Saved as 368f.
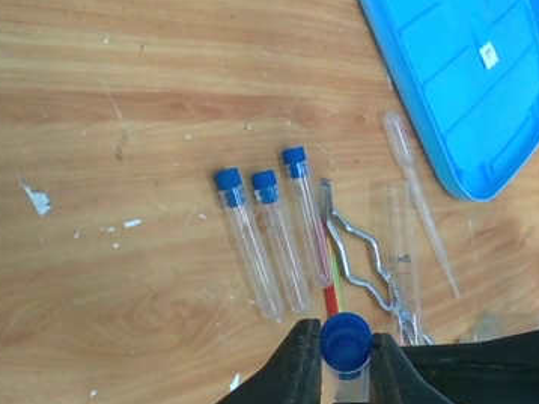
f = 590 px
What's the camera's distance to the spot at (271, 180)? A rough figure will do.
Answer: 326 mm
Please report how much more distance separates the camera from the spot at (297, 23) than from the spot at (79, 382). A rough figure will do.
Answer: 105 mm
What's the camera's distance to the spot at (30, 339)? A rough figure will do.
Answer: 252 mm
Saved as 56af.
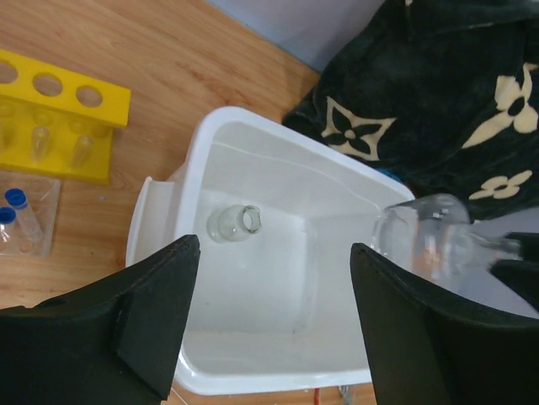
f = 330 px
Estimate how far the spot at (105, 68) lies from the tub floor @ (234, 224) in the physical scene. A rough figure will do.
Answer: 250 mm
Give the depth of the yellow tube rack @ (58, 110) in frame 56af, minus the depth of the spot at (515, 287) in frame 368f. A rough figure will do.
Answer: -224 mm
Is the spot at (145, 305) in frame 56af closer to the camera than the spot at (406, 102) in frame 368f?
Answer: yes
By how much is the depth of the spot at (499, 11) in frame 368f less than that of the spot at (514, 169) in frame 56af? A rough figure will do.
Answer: 95 mm
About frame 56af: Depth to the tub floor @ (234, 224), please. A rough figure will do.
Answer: 391 mm
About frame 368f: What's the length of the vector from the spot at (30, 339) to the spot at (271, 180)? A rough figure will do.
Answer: 142 mm
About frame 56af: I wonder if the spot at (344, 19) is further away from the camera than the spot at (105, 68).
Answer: yes
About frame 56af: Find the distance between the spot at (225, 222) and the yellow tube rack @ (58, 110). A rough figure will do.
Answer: 205 mm
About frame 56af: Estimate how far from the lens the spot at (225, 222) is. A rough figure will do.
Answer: 407 mm
